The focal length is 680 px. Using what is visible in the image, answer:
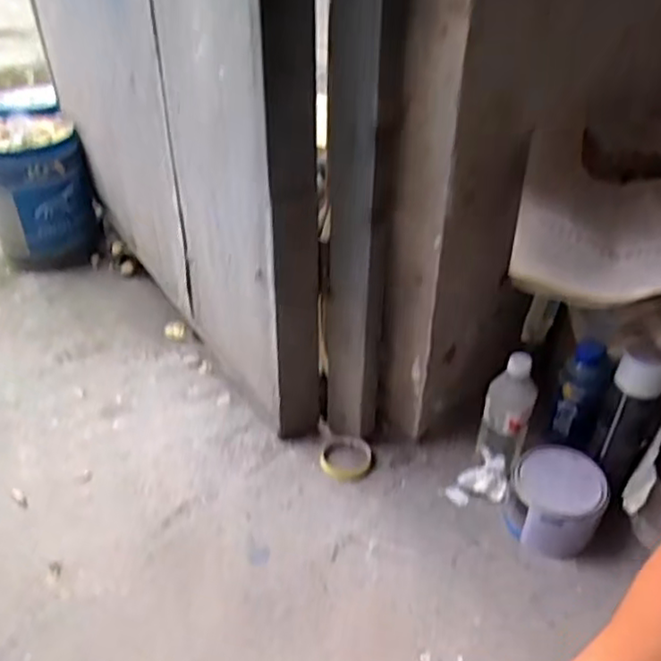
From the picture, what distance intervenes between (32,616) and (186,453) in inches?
13.68

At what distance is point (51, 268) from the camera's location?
1948mm

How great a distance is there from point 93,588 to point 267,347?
17.08 inches

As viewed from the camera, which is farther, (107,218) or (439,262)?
(107,218)

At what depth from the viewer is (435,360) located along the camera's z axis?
1068mm

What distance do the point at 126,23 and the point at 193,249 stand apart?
1.379ft

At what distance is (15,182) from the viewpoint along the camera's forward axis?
1775mm

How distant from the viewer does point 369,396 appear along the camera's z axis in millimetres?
1114

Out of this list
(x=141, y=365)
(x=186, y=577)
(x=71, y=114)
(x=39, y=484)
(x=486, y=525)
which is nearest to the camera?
(x=186, y=577)

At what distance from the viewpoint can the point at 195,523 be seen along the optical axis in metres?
1.021

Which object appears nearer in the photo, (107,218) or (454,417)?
(454,417)

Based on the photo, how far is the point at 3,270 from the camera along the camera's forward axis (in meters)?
1.925

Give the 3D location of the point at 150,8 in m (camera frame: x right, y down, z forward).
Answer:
(-0.289, -0.519, 1.107)

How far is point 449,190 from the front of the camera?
33.11 inches

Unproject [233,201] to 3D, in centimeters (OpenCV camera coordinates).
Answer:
(-14.3, -19.1, 101.7)

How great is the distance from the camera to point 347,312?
1037 millimetres

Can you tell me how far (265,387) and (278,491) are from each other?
195 mm

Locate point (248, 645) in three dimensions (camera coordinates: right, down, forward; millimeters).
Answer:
(-105, 402, 868)

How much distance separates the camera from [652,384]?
0.884 meters

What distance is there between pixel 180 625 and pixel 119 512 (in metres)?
0.235

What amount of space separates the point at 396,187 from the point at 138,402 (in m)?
0.709

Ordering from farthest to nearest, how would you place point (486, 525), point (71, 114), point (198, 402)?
point (71, 114) → point (198, 402) → point (486, 525)

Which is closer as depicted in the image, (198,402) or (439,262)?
(439,262)
